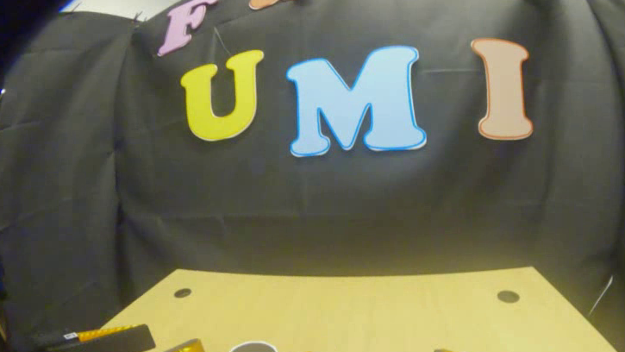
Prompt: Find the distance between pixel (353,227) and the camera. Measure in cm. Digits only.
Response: 70.9

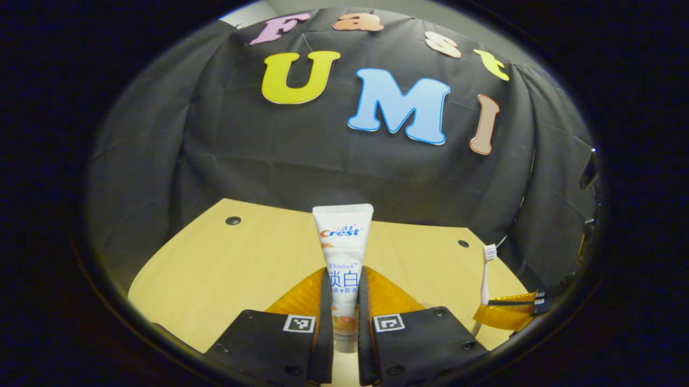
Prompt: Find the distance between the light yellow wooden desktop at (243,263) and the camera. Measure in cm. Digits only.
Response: 34.3

